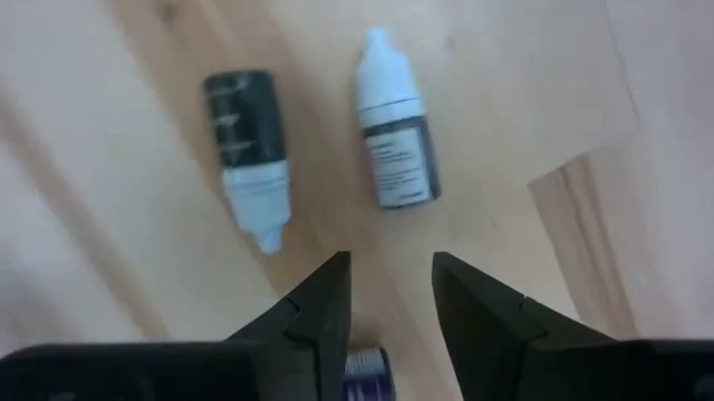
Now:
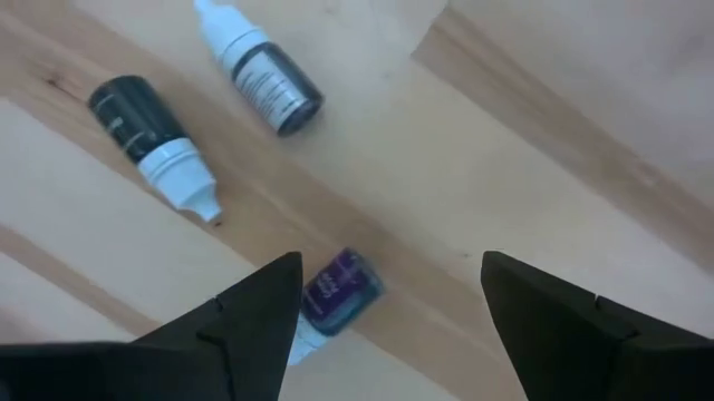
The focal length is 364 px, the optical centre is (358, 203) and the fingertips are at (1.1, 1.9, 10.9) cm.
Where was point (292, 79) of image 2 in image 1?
[426, 170]
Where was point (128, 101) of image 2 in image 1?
[251, 104]
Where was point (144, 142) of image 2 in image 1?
[246, 154]
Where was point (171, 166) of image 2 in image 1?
[259, 191]
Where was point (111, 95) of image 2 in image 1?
[237, 88]
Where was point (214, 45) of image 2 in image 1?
[367, 91]
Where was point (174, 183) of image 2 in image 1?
[253, 208]
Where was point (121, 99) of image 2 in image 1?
[246, 99]
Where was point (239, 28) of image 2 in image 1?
[403, 89]
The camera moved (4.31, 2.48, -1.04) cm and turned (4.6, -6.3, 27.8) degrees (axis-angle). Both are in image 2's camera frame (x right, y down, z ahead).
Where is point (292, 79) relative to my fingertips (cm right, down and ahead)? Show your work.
Match in image 1: (426, 170)
Lens distortion: small
Without the rotation = (426, 170) rotated by (-4.6, 6.3, -27.8) degrees = (449, 160)
Disparity in x = 449 - 292 = 157 px
Pixels from centre = 449 - 358 = 91 px
Depth = (focal length · move right - pixels from centre · move ahead) / disparity = (364 · 4.31 - 91 · (-1.04)) / 157 = (1568.84 - (-94.64)) / 157 = 1663.48 / 157 = 10.6 cm
Right of the camera = (x - centre x) · depth / focal length = (292 - 358) · 10.6 / 364 = -1.9 cm
Down from the camera = (y - centre y) · depth / focal length = (79 - 203) · 10.6 / 364 = -3.6 cm
Offset = (right, down, depth) - fingertips = (-1.9, -3.6, 10.6) - (1.1, 1.9, 10.9) = (-3.0, -5.5, -0.3) cm
Between the fingers? no
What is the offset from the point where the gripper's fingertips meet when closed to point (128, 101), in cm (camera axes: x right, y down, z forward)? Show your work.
Match in image 1: (251, 104)
Lens distortion: small
Without the rotation = (251, 104) rotated by (-4.6, 6.3, -27.8) degrees = (268, 185)
Disparity in x = 268 - 128 = 140 px
Pixels from centre = 268 - 358 = -90 px
Depth = (focal length · move right - pixels from centre · move ahead) / disparity = (364 · 4.31 - (-90) · (-1.04)) / 140 = (1568.84 - 93.6) / 140 = 1475.24 / 140 = 10.5 cm
Right of the camera = (x - centre x) · depth / focal length = (128 - 358) · 10.5 / 364 = -6.6 cm
Down from the camera = (y - centre y) · depth / focal length = (101 - 203) · 10.5 / 364 = -2.9 cm
Offset = (right, down, depth) - fingertips = (-6.6, -2.9, 10.5) - (1.1, 1.9, 10.9) = (-7.7, -4.8, -0.4) cm
Between the fingers? no
